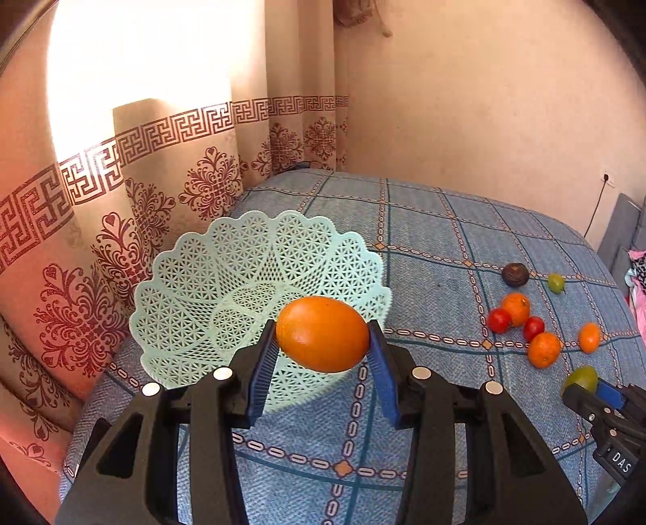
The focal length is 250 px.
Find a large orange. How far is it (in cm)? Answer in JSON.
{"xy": [324, 334], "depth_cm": 9.9}
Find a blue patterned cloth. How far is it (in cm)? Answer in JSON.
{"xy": [328, 462], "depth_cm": 13.1}
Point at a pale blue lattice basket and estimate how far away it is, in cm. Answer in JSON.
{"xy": [212, 294], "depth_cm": 23.8}
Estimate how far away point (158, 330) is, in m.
0.169
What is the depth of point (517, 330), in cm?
20.7
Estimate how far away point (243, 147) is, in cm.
45.2
